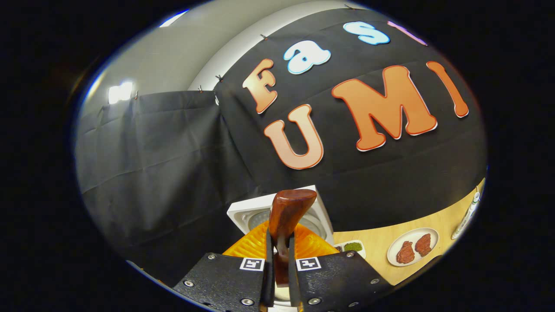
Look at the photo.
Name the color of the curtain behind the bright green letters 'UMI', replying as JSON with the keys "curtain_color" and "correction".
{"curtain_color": "black", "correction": "The letters 'UMI' are orange, not bright green."}

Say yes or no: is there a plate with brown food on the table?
Yes, there is.

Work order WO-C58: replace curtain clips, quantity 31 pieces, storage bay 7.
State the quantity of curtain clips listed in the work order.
31 pieces

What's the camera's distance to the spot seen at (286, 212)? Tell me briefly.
About 8.8 centimeters.

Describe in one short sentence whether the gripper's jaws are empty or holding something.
The gripper's jaws are holding a reddish-brown object.

